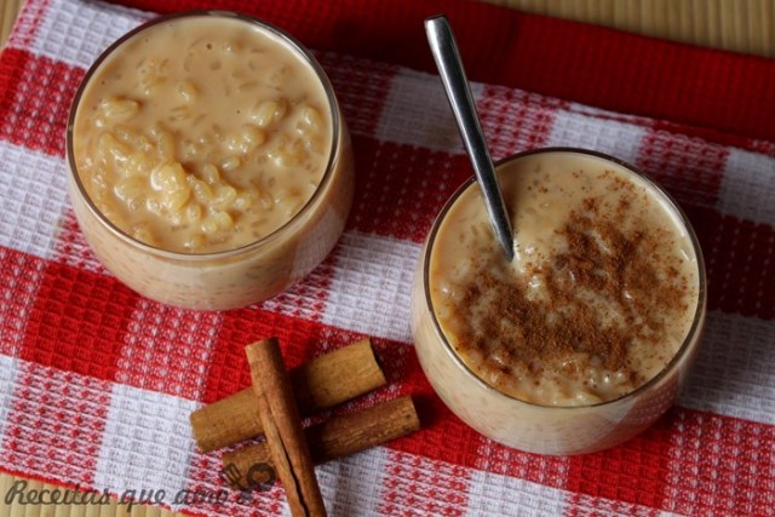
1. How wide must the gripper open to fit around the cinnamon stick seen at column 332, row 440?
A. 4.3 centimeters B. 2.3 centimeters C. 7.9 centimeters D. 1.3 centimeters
D.
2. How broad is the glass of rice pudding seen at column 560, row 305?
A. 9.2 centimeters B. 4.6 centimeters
A.
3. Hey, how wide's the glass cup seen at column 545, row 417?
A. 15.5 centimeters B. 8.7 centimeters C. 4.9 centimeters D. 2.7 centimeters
B.
